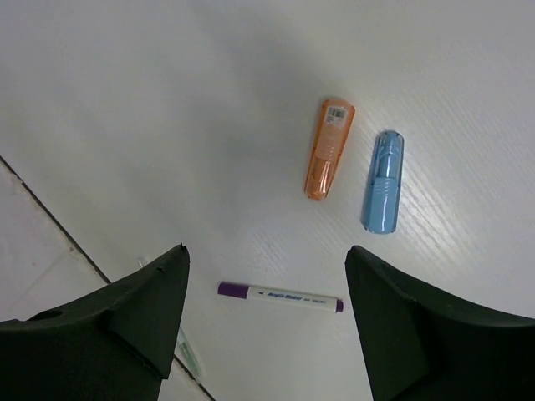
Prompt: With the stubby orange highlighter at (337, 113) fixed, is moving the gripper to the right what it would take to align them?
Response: Yes

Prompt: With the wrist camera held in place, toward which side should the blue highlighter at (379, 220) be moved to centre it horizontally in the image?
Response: Left

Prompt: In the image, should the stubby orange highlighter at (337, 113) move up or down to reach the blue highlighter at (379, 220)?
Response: Down

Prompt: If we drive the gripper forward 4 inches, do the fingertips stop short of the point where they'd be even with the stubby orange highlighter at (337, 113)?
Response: Yes

